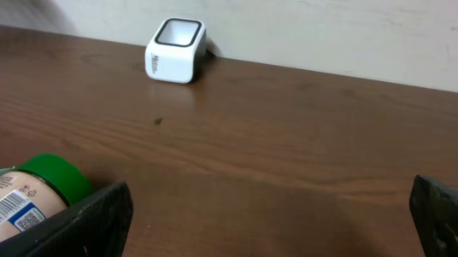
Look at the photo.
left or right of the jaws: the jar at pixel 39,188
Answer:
Left
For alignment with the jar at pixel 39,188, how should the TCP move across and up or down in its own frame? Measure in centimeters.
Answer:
17.4 cm left and 7.7 cm down
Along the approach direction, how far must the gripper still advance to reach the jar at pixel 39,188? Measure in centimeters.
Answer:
Roughly 9.1 cm
